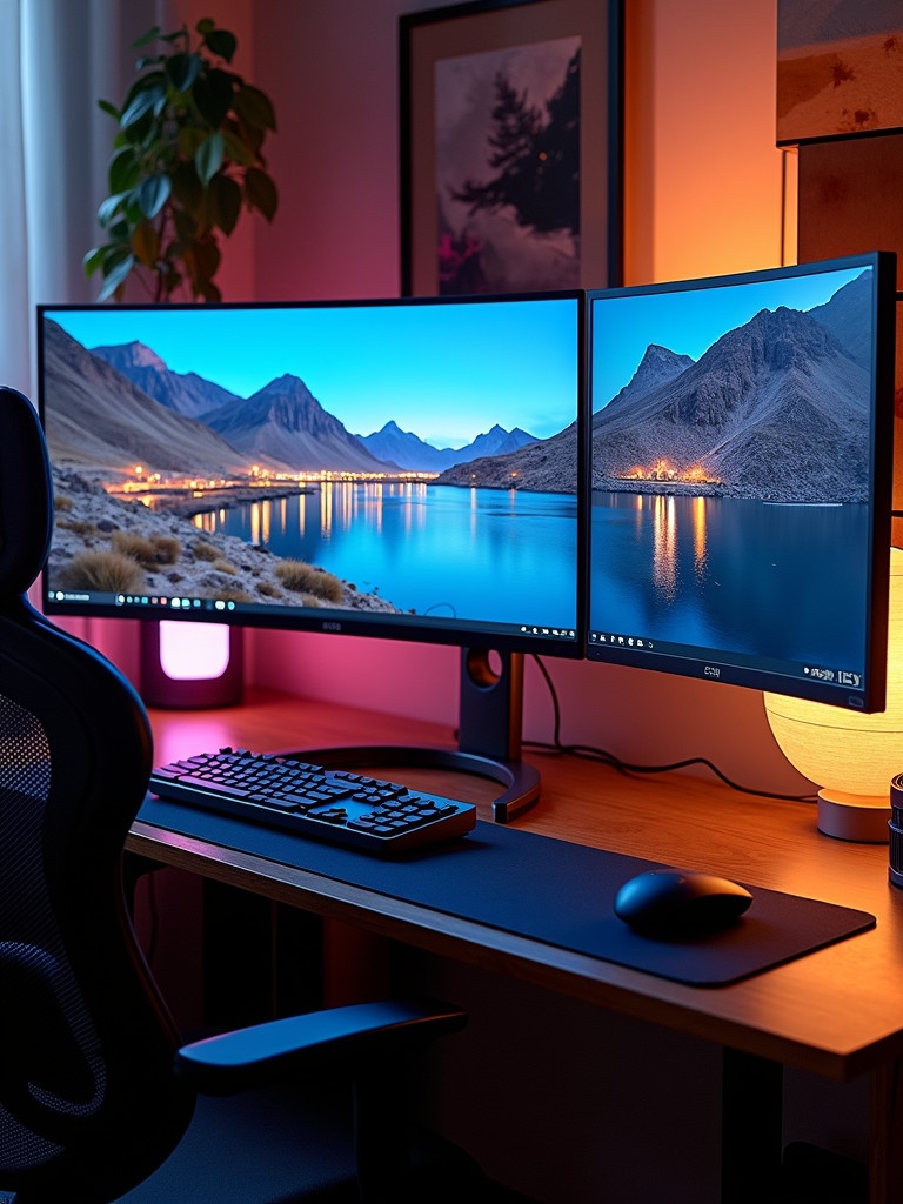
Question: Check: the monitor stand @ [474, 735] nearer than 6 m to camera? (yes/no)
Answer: Yes.

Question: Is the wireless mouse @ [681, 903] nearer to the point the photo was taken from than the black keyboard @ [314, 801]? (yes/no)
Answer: Yes.

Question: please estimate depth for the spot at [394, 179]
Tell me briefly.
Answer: Its depth is about 2.89 m.

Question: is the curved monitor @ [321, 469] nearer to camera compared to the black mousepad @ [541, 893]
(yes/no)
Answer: No.

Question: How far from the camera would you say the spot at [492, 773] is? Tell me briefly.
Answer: Close to 2.47 m.

